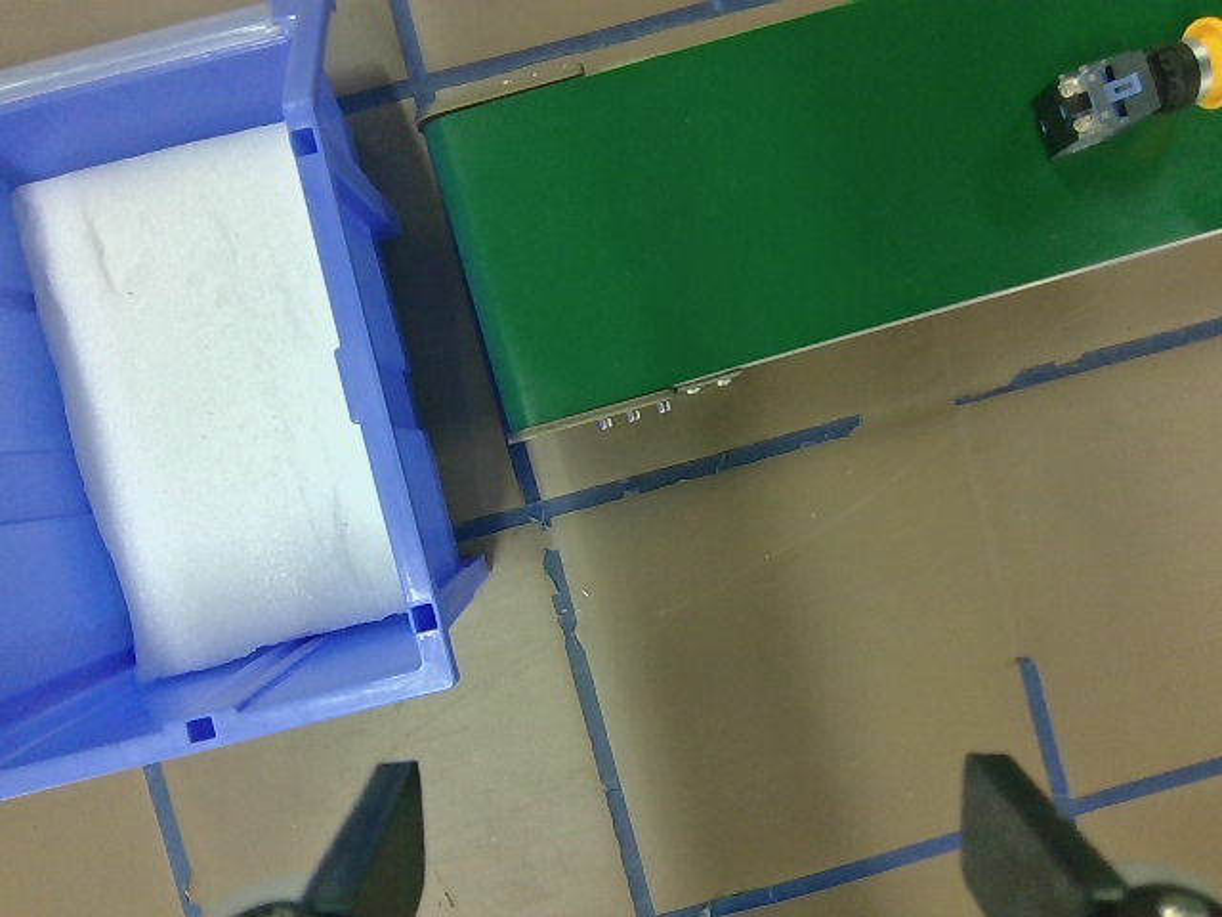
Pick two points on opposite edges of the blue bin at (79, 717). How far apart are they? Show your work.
Physical size ~ 31.3 cm
Opposite edges: (81, 55), (256, 735)
Size in pixels = sqrt((256 - 81)**2 + (735 - 55)**2) = 702 px
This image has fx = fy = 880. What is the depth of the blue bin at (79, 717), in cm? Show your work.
Distance = focal length * physical size / size in pixels = 880 * 31.3 / 702 = 39.2 cm
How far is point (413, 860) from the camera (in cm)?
14.1
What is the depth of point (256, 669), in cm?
42.1
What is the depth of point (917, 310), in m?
0.417
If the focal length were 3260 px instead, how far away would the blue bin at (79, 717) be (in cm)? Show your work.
Distance = focal length * physical size / size in pixels = 3260 * 31.3 / 702 = 145.4 cm
